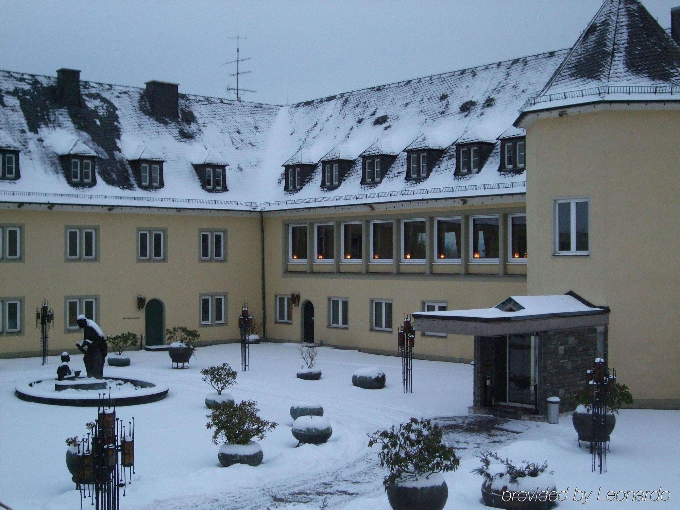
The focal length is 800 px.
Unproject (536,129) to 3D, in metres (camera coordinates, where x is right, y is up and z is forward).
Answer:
(6.04, 3.85, 24.70)

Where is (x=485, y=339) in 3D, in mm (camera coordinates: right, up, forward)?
(4065, -2363, 22500)

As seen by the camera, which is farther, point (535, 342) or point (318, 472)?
point (535, 342)

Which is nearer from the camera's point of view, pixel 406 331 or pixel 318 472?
pixel 318 472

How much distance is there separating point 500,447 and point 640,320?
23.9ft

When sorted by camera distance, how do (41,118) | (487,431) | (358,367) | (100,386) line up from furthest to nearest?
(41,118)
(358,367)
(100,386)
(487,431)

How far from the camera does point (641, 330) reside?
22.8 m

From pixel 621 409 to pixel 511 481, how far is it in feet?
33.2

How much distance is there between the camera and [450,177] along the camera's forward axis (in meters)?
33.1

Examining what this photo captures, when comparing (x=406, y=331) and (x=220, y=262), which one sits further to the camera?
(x=220, y=262)

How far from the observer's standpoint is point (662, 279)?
2281 cm

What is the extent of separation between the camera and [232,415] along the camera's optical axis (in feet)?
55.2

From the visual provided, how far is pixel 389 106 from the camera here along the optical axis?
40.1 metres

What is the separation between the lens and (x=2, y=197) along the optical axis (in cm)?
3297

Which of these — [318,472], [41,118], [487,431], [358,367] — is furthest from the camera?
[41,118]

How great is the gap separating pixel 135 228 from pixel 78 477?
23706 mm

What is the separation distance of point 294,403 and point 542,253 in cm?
886

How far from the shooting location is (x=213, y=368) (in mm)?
23406

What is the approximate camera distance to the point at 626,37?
2475cm

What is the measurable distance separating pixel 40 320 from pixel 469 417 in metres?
19.9

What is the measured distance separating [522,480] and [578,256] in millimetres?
11302

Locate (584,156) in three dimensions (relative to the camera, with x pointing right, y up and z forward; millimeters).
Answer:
(7074, 2860, 23297)

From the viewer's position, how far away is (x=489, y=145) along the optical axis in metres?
32.7
